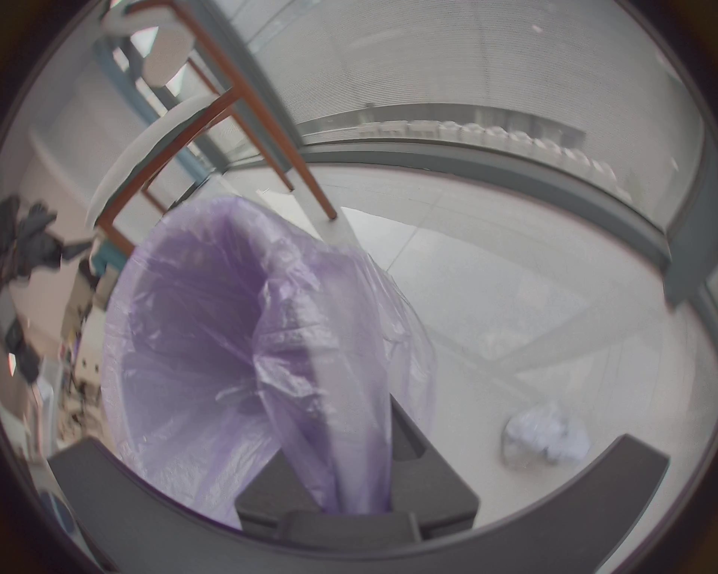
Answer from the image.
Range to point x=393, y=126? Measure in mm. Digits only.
496
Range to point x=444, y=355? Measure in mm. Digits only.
285
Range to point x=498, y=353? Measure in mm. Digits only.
252
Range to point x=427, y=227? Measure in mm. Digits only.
408
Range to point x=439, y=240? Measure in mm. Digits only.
384
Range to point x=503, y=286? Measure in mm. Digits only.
293
